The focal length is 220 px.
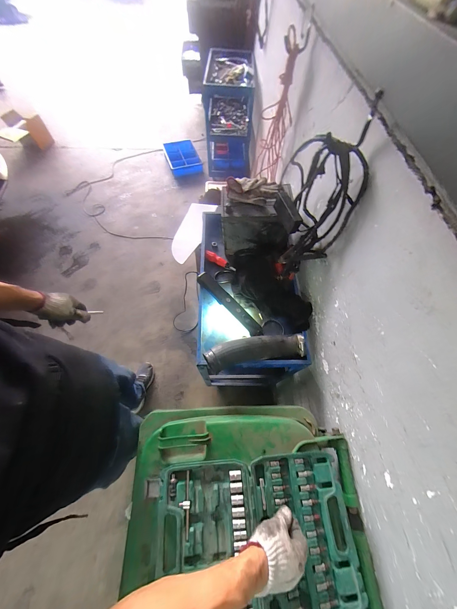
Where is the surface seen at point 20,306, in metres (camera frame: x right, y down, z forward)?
(-0.472, 0.004, 0.503)

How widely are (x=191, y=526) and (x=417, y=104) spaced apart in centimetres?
93.4

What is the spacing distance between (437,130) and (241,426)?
764 millimetres

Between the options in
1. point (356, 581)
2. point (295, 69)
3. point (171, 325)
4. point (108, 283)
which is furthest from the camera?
point (108, 283)

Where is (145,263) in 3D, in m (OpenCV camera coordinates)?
(-0.661, -0.326, 1.769)

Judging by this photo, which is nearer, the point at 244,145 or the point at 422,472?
the point at 422,472

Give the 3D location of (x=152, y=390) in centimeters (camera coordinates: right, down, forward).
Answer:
(-45.6, 51.9, 133.0)

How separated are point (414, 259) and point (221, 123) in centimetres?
222.0

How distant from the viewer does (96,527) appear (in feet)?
3.416

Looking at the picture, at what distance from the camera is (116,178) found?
224.4 cm

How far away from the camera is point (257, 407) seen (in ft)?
2.066

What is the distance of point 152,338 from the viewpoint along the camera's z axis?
146.9 cm

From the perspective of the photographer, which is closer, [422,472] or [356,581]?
[422,472]

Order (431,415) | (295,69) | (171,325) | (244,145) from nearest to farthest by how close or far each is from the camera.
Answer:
(431,415) → (295,69) → (171,325) → (244,145)

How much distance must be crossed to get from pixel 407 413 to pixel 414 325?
0.158 meters

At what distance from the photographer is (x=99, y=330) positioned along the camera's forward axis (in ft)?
4.760

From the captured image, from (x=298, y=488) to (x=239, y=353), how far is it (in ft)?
1.053

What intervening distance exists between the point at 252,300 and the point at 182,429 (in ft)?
1.533

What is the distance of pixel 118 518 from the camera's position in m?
1.072

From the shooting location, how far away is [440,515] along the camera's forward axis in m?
0.336

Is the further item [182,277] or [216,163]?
[216,163]

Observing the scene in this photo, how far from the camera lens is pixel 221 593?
299 millimetres

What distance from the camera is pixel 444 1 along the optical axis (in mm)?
313
